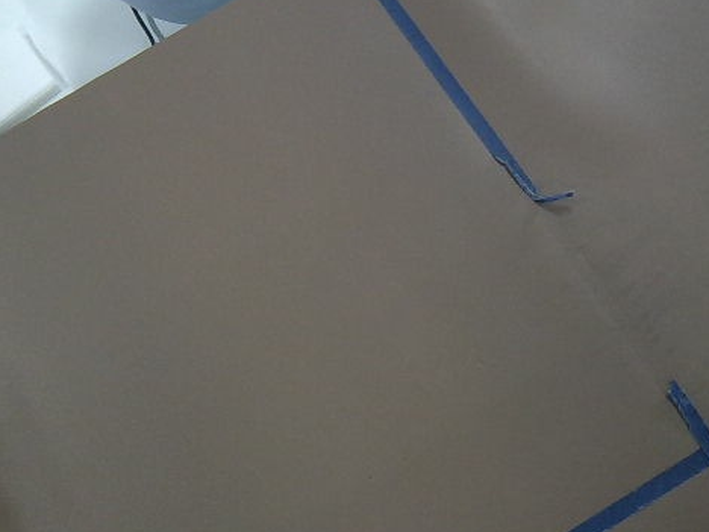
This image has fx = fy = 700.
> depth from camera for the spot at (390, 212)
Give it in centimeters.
Approximately 42.3 centimeters.
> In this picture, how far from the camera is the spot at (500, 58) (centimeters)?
Approximately 44.2 centimeters.
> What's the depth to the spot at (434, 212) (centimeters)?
Approximately 41.8 centimeters.
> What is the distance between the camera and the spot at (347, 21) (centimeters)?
Approximately 46.6 centimeters.
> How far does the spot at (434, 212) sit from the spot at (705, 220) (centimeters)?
Approximately 15.4 centimeters.
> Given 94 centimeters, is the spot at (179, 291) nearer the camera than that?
Yes.
